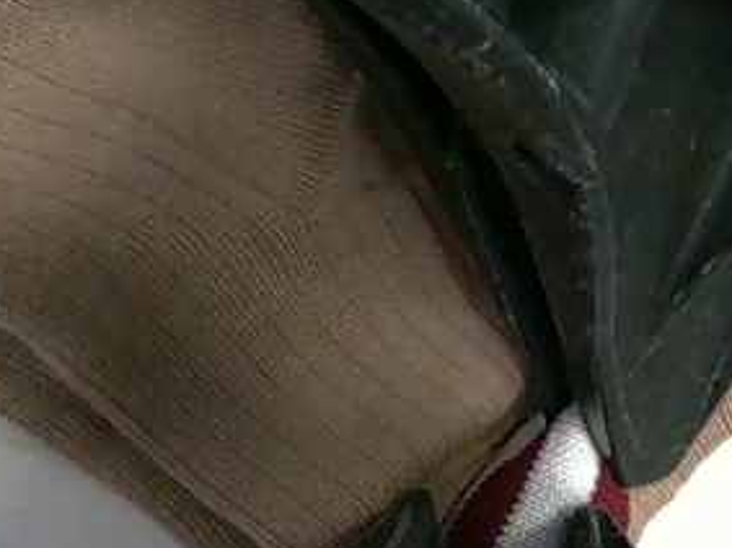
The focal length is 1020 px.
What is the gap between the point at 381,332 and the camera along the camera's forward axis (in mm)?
157

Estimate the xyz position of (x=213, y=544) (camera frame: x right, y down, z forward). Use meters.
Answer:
(-0.020, 0.037, 0.139)

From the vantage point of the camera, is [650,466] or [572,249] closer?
[572,249]

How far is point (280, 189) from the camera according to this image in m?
0.151

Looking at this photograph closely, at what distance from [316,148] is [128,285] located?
0.036 meters

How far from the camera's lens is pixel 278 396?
146 millimetres

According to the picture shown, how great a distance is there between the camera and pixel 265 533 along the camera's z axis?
0.460 ft

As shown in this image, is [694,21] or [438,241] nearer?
[694,21]

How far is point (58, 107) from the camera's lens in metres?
0.136

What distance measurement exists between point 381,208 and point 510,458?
1.71 inches

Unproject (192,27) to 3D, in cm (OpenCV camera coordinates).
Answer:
(-2.3, -3.3, 14.7)

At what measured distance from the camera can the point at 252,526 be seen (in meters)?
0.140

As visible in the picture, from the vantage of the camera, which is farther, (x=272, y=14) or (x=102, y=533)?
(x=272, y=14)

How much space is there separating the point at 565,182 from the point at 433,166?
40 millimetres

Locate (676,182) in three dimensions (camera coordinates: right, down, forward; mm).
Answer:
(34, -10, 110)

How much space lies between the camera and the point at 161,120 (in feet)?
0.470

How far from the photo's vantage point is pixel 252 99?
151mm

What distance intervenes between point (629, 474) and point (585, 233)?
6.0 cm

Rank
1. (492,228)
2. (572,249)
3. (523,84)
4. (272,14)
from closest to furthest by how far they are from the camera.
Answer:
(523,84), (572,249), (492,228), (272,14)

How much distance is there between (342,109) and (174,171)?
0.028 meters

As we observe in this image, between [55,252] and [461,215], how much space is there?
0.050 metres

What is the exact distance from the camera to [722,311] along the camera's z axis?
0.436 feet

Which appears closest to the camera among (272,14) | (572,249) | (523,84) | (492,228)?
(523,84)
